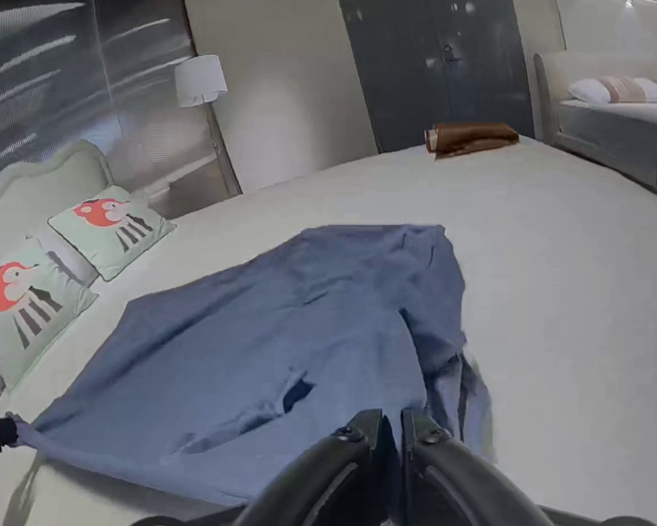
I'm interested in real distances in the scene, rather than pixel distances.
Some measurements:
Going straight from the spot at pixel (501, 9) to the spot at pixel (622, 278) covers 294 centimeters.
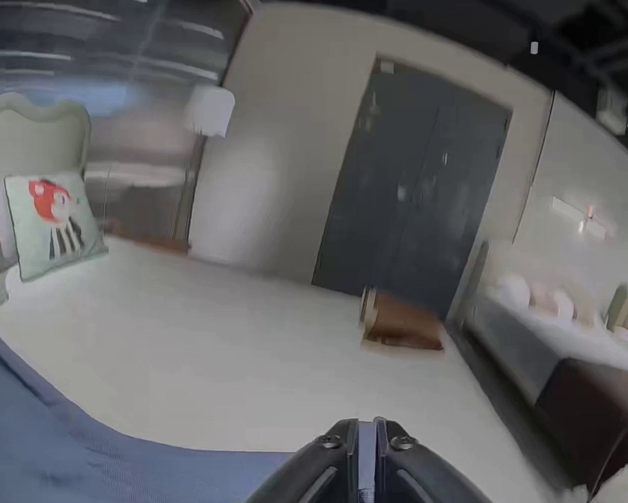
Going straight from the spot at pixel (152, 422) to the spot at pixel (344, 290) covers 252 centimeters.
